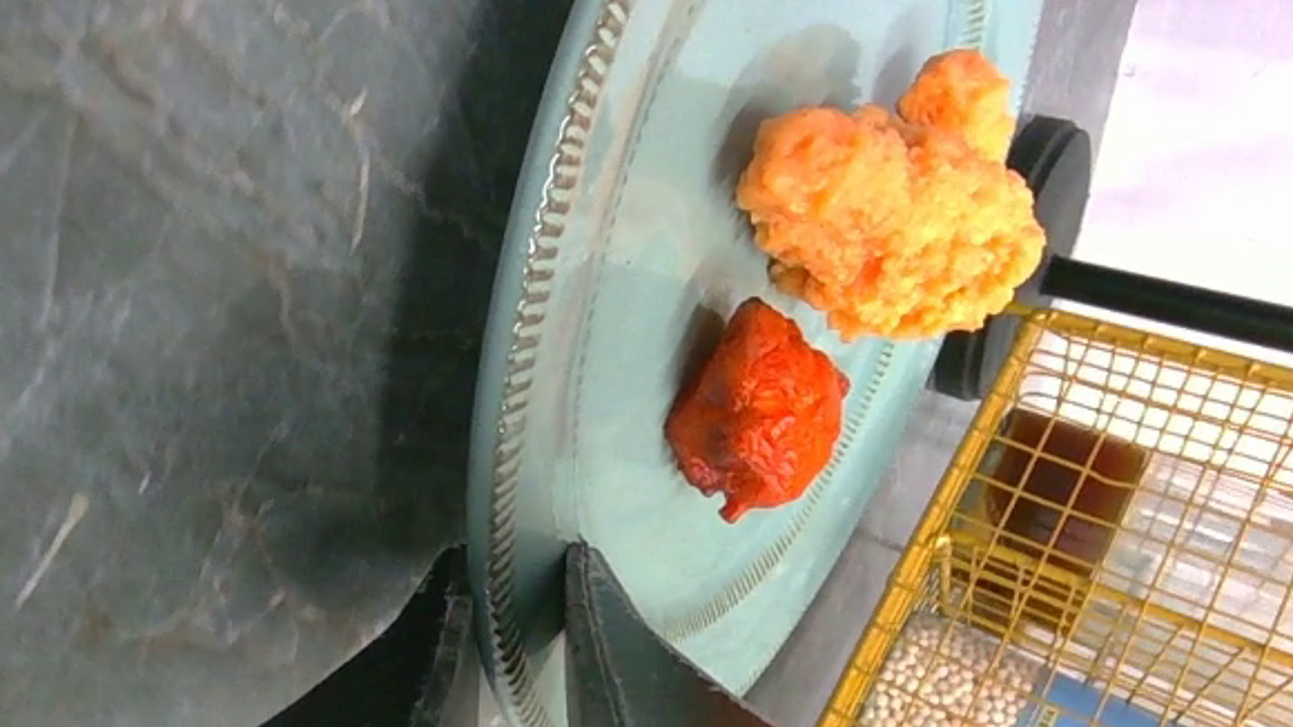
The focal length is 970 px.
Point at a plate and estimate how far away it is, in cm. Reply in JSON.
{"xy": [747, 16], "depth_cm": 15.5}
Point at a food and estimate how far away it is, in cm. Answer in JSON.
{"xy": [754, 420], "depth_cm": 16.3}
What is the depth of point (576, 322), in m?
0.13
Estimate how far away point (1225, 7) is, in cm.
42.0
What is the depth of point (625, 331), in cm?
15.6
